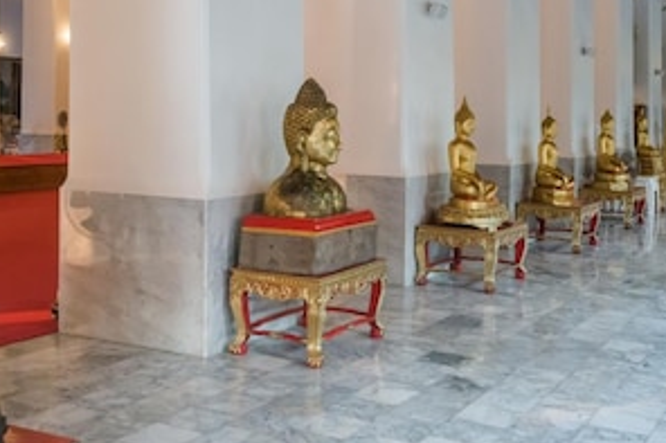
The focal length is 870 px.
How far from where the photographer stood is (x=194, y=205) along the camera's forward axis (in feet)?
16.0

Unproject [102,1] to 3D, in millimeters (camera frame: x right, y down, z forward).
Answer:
(-1387, -1326, 5093)

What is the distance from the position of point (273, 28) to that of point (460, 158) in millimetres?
2410

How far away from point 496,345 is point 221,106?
7.05ft

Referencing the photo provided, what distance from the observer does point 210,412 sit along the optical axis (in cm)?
397

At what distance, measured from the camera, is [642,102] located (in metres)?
15.7

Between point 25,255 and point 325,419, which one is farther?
point 25,255

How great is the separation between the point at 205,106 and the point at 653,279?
4.54m

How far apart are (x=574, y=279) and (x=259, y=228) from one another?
3.59m

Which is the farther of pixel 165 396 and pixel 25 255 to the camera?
pixel 25 255

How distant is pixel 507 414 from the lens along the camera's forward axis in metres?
4.02

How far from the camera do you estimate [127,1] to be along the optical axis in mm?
5006

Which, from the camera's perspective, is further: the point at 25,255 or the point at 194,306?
the point at 25,255

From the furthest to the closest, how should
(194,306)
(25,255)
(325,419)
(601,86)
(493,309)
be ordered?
1. (601,86)
2. (25,255)
3. (493,309)
4. (194,306)
5. (325,419)

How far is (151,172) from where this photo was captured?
5043mm

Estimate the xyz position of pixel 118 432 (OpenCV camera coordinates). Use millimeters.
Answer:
(-900, 878, 3674)

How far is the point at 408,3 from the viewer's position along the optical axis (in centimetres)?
685

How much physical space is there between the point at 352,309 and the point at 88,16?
2612 millimetres

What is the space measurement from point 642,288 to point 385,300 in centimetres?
220

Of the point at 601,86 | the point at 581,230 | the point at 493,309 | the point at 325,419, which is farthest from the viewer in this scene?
the point at 601,86

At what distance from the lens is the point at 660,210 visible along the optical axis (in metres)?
13.4

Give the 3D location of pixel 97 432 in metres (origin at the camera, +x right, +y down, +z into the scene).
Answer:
(-0.98, 0.88, 3.67)

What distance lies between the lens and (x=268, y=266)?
4890 millimetres
